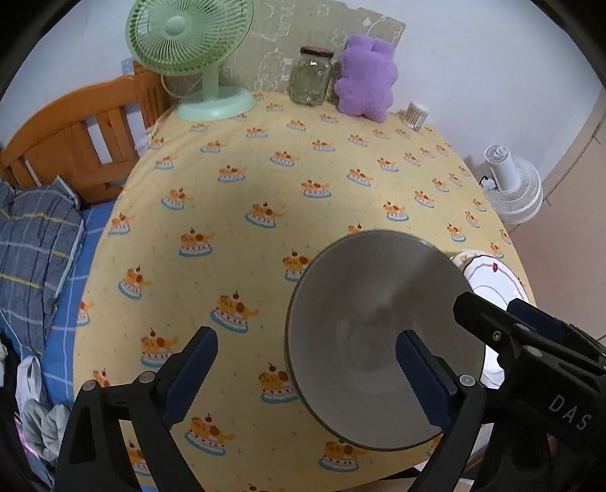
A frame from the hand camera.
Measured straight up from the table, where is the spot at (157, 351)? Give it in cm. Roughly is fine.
0

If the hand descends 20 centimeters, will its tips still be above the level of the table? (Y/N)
N

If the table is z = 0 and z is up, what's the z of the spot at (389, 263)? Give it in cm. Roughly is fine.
9

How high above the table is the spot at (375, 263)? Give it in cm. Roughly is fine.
9

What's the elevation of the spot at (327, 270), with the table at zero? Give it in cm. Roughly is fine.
10

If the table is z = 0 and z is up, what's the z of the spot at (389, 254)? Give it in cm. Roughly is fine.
9

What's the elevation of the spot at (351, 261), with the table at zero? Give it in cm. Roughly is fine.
9

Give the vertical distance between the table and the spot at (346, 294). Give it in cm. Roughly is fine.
8

